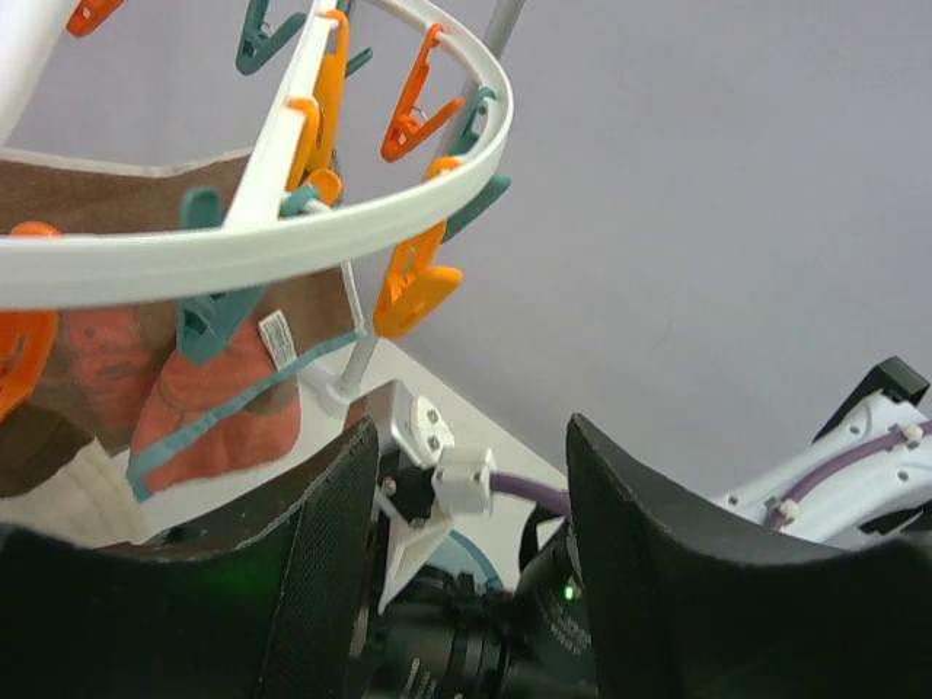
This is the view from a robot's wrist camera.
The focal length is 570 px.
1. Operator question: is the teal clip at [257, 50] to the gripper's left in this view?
Yes
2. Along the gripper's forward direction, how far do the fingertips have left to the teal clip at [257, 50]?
Approximately 29.2 centimeters
